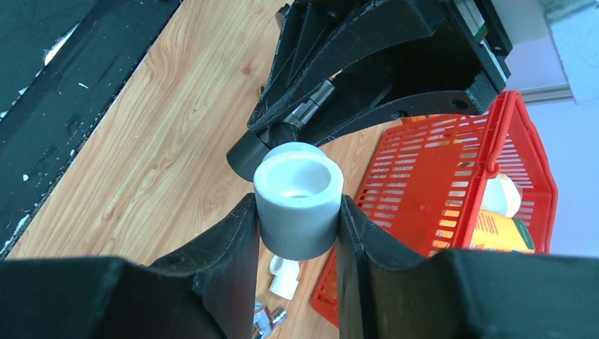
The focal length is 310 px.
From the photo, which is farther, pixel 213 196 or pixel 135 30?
pixel 213 196

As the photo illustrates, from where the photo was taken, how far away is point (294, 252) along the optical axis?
12.1 cm

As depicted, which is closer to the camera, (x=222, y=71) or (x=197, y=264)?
(x=197, y=264)

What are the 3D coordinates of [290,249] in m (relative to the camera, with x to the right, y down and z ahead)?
(-0.003, 0.031, 0.120)

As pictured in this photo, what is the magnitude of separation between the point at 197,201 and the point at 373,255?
355 millimetres

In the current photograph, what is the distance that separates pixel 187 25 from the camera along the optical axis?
38.4 cm

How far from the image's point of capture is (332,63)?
0.14 metres

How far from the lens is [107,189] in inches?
13.16

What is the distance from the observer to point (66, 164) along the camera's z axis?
1.017 feet

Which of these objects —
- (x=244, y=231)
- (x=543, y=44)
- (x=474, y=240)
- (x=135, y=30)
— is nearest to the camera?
(x=244, y=231)

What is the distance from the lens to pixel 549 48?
0.66 metres

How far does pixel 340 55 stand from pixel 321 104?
0.05 m

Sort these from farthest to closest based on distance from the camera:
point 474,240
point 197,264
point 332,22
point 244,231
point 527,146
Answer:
point 527,146 > point 474,240 > point 332,22 > point 244,231 > point 197,264

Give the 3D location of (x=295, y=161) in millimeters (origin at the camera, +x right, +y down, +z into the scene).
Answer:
(-1, -3, 124)

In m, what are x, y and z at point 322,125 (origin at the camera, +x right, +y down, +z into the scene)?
(0.014, -0.027, 0.189)

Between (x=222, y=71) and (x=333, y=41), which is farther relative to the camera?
(x=222, y=71)

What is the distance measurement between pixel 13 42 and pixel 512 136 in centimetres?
67.5

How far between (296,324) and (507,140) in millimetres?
482

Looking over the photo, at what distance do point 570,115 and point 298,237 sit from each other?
866 millimetres

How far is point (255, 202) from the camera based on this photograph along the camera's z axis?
0.436 feet

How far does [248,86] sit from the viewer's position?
1.449ft

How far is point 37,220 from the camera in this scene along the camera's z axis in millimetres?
297

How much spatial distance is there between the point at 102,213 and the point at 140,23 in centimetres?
21.9
